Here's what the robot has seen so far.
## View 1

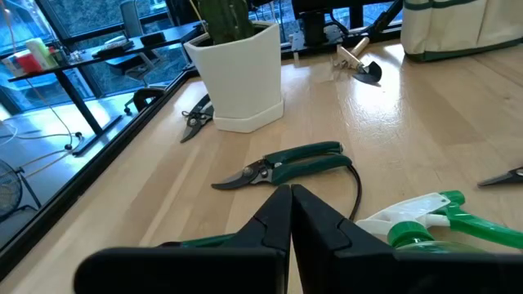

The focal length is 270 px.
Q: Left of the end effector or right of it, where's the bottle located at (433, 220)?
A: Right
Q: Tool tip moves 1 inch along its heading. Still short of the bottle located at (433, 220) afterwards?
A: Yes
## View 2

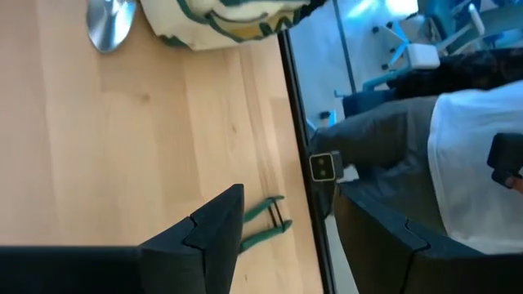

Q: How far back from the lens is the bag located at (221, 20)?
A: 10.5 inches
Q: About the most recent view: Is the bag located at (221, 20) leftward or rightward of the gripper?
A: Left
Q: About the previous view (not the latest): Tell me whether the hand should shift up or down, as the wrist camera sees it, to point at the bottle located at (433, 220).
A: Down
